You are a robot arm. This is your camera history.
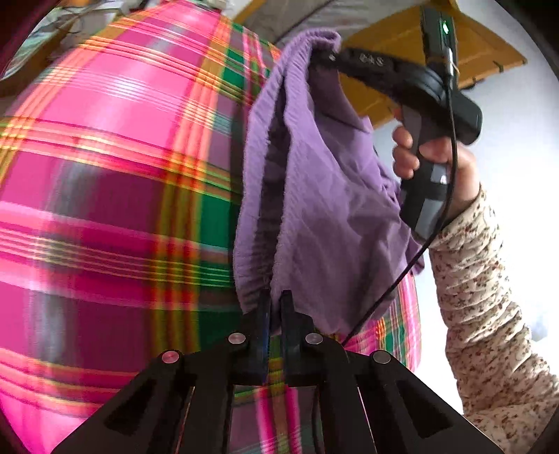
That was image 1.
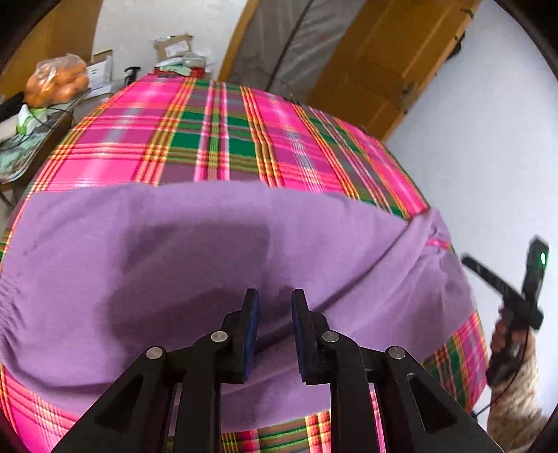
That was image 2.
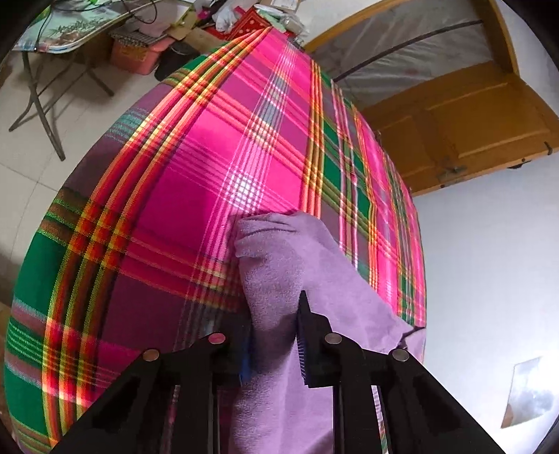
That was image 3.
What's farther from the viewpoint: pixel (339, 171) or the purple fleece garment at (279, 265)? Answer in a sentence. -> Pixel (339, 171) is further away.
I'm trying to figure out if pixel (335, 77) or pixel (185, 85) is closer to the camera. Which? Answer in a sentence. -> Pixel (185, 85) is in front.
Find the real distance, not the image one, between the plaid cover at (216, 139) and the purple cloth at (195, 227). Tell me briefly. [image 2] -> Best guess: 18.4 cm.
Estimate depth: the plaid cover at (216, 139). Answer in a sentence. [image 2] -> The camera is 26.1 cm from the plaid cover at (216, 139).
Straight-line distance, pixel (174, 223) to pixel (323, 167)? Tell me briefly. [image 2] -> Just about 25.7 cm.
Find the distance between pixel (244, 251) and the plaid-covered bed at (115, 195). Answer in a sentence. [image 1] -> My estimate is 8.2 cm.
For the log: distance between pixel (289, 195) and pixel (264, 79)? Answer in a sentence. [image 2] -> That's roughly 181.4 cm.
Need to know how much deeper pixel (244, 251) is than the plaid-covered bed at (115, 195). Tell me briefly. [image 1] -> About 4.5 cm.
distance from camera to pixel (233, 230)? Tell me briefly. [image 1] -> 13.2 cm, roughly.
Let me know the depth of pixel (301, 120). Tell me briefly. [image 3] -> Approximately 24.8 cm.
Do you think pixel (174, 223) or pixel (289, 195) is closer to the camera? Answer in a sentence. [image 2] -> Pretty sure it's pixel (174, 223).
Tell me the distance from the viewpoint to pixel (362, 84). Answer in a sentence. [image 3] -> The depth is 145.6 cm.
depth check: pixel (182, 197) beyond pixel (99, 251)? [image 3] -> yes
